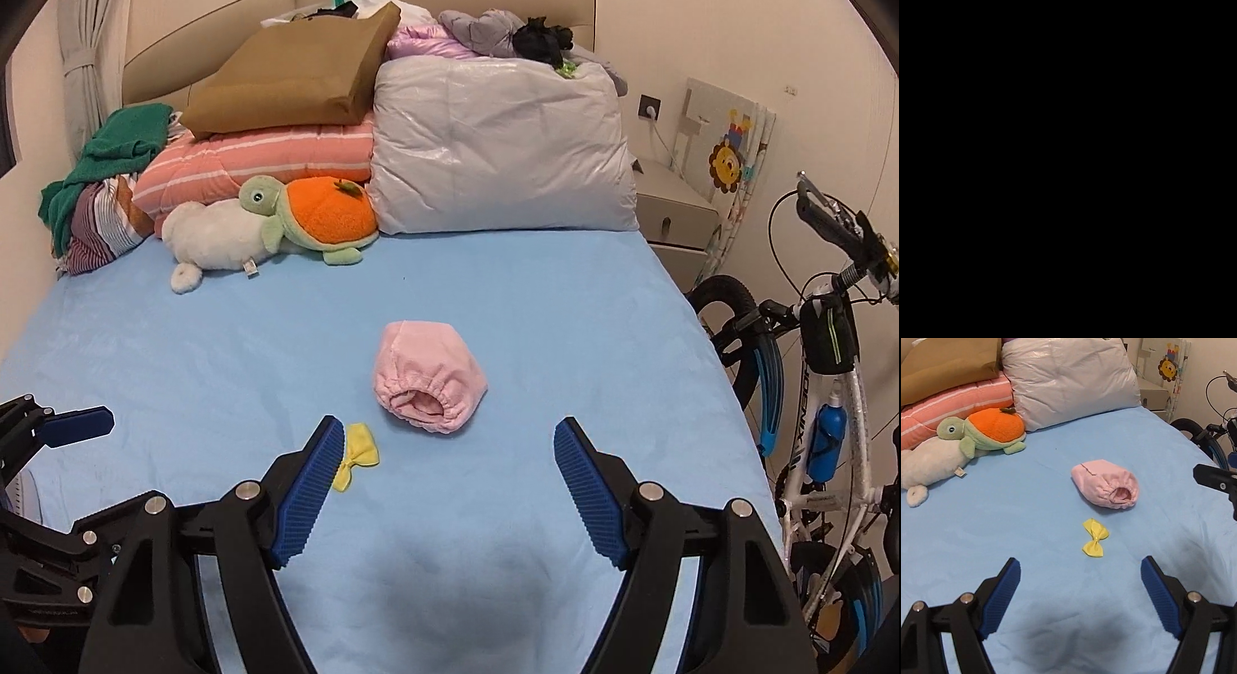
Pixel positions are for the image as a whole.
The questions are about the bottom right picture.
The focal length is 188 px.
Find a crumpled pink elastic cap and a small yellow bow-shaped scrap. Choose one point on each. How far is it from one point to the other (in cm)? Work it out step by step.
Crumpled pink elastic cap: pixel (1107, 488), depth ≈ 31.1 cm
Small yellow bow-shaped scrap: pixel (1095, 537), depth ≈ 31.8 cm
Difference across the image ≈ 8.5 cm
Depth difference = 31.8 - 31.1 = 0.7 cm
Total distance = sqrt(difference across the image^2 + depth difference^2) = sqrt(8.5^2 + 0.7^2) = 8.5 cm
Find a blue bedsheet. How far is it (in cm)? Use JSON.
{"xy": [957, 526], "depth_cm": 32.1}
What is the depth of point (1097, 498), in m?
0.323
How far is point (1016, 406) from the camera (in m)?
0.453
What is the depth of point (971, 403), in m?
0.397
